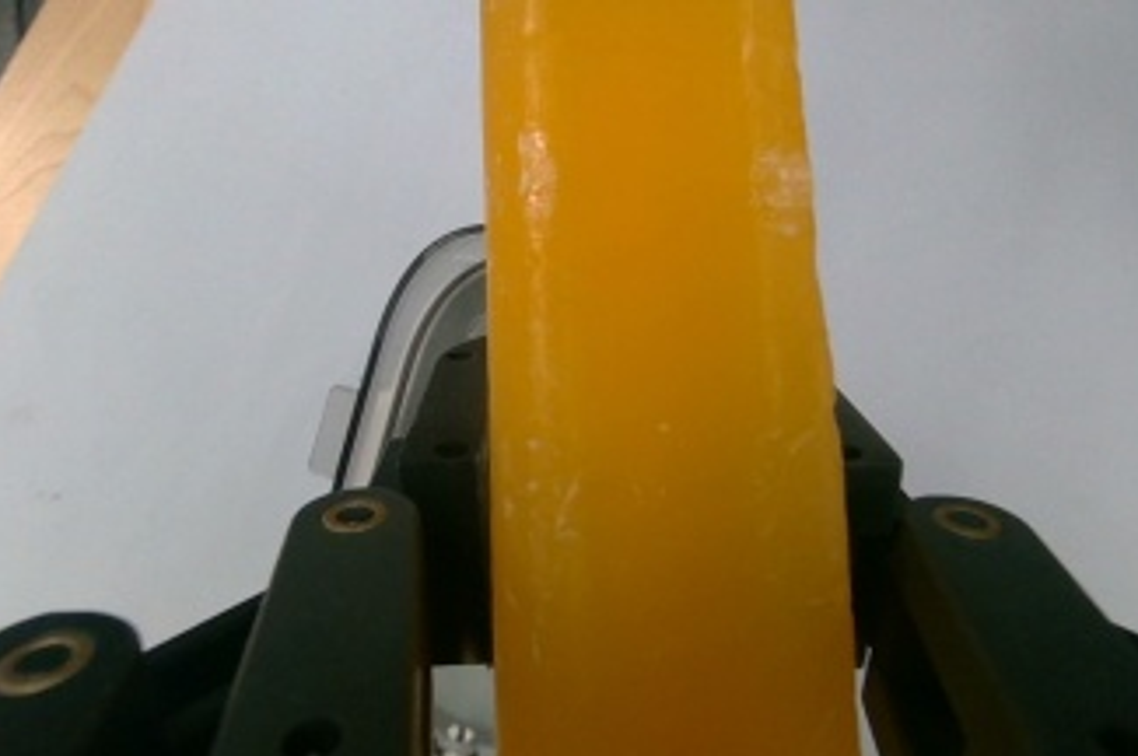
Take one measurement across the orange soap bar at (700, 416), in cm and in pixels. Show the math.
True size ≈ 3.3 cm
Edges: (490, 425), (829, 412)
Size in the image = √((829 − 490)² + (425 − 412)²) = 339 px
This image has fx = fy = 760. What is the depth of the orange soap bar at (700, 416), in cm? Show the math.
Depth = focal length × true size ÷ size in the image = 760 × 3.3 ÷ 339 = 7.4 cm
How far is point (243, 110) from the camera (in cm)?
26.4
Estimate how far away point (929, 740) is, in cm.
7.1
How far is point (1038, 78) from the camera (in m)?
0.244
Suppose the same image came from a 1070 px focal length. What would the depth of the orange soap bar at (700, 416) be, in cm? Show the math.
Depth = focal length × true size ÷ size in the image = 1070 × 3.3 ÷ 339 = 10.4 cm
